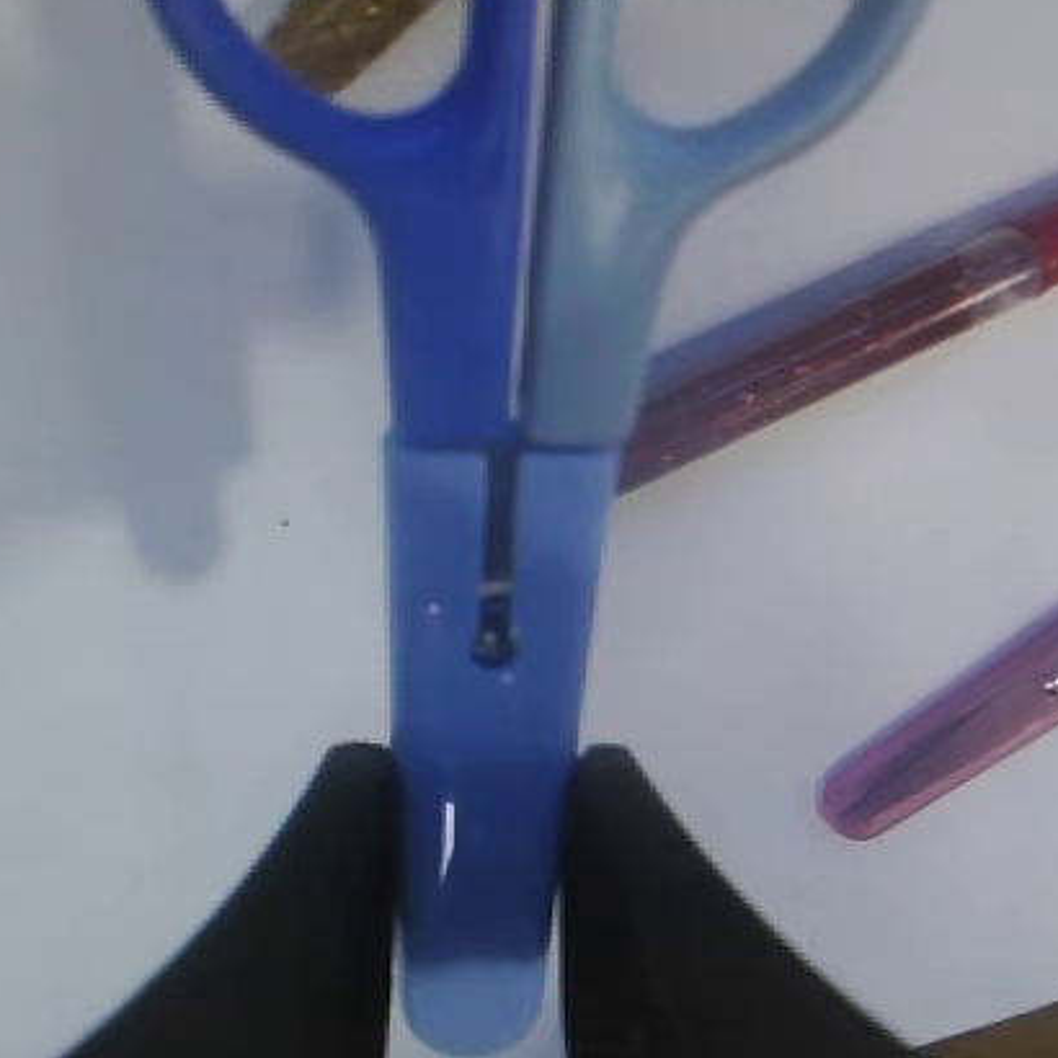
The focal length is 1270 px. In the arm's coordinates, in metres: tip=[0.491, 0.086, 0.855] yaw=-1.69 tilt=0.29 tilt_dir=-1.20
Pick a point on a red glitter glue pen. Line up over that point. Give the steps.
Red glitter glue pen: pixel (1025, 259)
Where the gripper would land: (480, 836)
Error right in the image ≈ 0.118 m
Error up in the image ≈ 0.049 m
Image right, in the arm's axes = (cos(yaw), sin(yaw)) = (cos(-1.69), sin(-1.69)) = (-0.119, -0.993)
Image up, in the arm's axes = (-sin(yaw), cos(yaw)) = (0.993, -0.119)
Move = error right × image right + error up × image up = 0.118 × (-0.119, -0.993) + 0.049 × (0.993, -0.119) = (0.035, -0.123) m
New position = tip + move = (0.491, 0.086) + (0.035, -0.123) = (0.526, -0.037) m
Length of the move = √(0.035² + (-0.123)²) = 0.128 m
Lined up to begin with (within 0.02 m)? 0.128 ≥ 0.02, so no
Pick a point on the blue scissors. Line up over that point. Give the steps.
Blue scissors: pixel (501, 447)
Where the gripper would land: (480, 836)
Error right in the image ≈ -0.004 m
Error up in the image ≈ 0.040 m
Image right, in the arm's axes = (cos(yaw), sin(yaw)) = (cos(-1.69), sin(-1.69)) = (-0.119, -0.993)
Image up, in the arm's axes = (-sin(yaw), cos(yaw)) = (0.993, -0.119)
Move = error right × image right + error up × image up = -0.004 × (-0.119, -0.993) + 0.040 × (0.993, -0.119) = (0.040, -0.001) m
New position = tip + move = (0.491, 0.086) + (0.040, -0.001) = (0.531, 0.085) m
Length of the move = √(0.040² + (-0.001)²) = 0.040 m
Lined up to begin with (within 0.02 m)? 0.040 ≥ 0.02, so no
